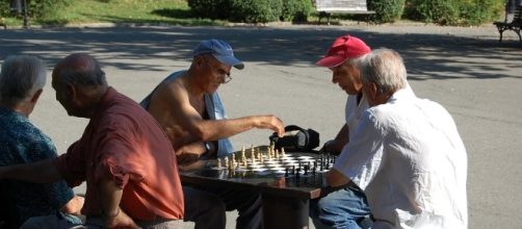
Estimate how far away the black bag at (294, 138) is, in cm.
534.0
